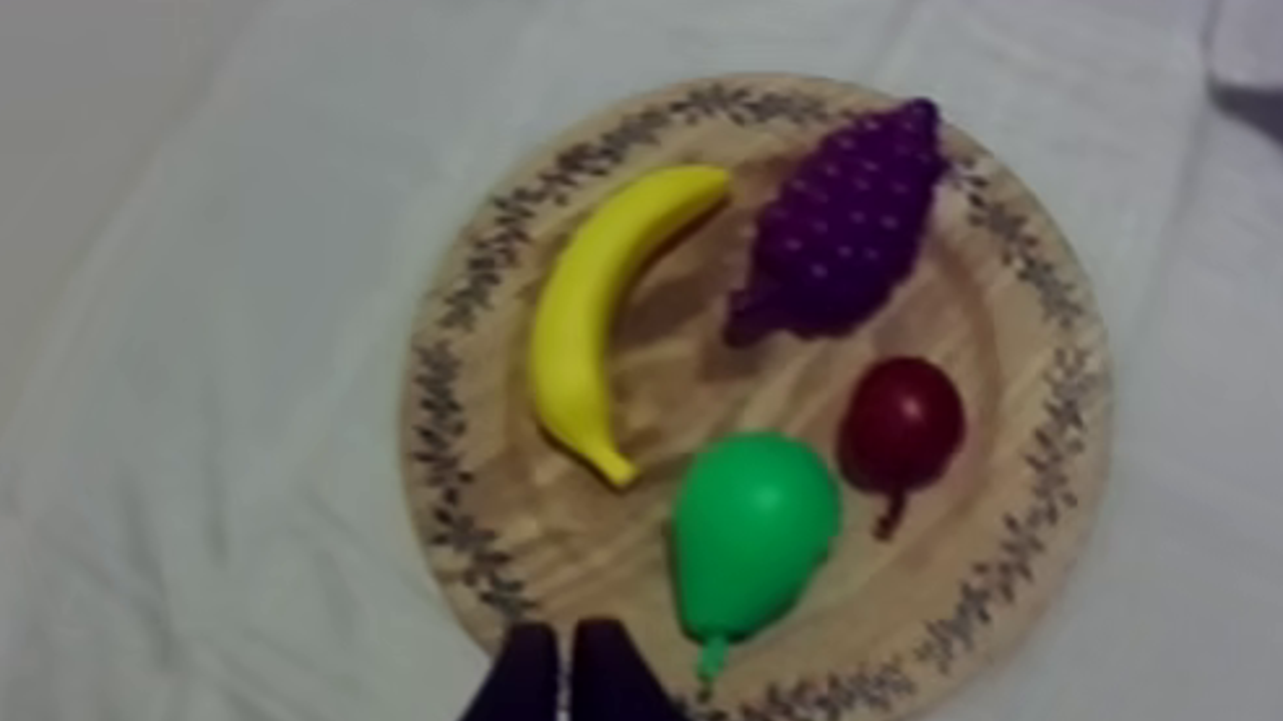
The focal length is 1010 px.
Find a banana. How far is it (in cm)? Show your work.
Location: (672, 196)
Opposite edges: (567, 450), (657, 169)
Span in the image = √((657 − 567)² + (450 − 169)²) = 295 px
Real span ≈ 13.9 cm
Distance from the camera = focal length × real span ÷ span in the image = 1010 × 13.9 ÷ 295 = 47.6 cm
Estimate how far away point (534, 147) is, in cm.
52.4
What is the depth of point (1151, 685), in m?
0.361
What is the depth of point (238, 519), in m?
0.506
